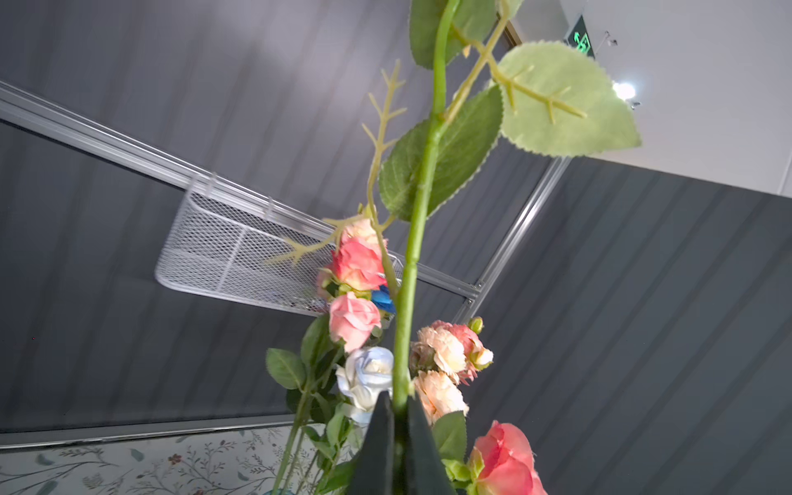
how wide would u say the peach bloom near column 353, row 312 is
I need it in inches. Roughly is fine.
Approximately 2 in.
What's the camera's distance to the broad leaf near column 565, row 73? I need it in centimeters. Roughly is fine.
That's 10 cm.
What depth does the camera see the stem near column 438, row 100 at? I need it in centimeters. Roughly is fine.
10 cm from the camera.
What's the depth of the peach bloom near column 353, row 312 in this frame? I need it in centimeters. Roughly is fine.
Around 28 cm.
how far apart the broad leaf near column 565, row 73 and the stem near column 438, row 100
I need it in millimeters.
I get 48 mm.
